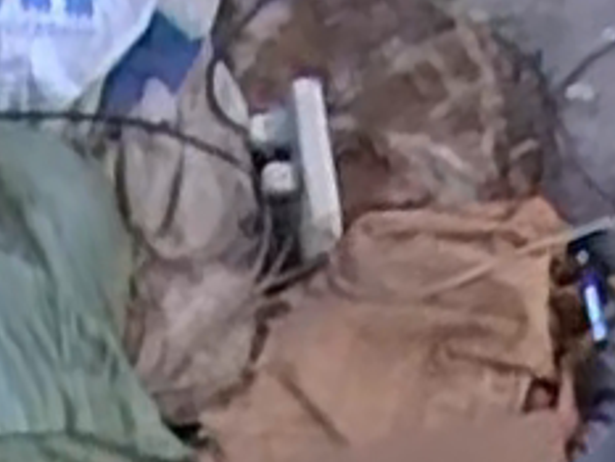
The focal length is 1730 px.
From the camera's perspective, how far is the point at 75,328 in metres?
1.705

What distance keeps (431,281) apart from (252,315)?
19.0 centimetres

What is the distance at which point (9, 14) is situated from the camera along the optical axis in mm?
1803

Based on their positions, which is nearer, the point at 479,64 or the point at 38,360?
the point at 38,360

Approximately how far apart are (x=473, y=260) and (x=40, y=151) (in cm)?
46.8

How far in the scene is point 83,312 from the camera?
1723mm

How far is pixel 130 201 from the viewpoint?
1840 millimetres

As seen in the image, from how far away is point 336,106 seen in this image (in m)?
1.853

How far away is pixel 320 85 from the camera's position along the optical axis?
183.2cm

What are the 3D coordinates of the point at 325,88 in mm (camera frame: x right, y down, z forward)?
(19, -151, 1841)

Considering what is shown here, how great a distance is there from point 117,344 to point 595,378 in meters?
0.492

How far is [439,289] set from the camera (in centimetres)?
179.9

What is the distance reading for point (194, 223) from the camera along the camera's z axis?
1856mm

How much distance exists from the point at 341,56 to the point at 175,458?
1.524 feet

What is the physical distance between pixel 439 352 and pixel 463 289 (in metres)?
0.074

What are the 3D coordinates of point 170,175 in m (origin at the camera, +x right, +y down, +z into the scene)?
(-0.147, -0.059, 1.849)

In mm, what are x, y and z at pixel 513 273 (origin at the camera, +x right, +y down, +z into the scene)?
(212, 44, 1801)

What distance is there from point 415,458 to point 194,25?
0.537 meters

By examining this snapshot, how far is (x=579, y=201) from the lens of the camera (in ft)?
6.349
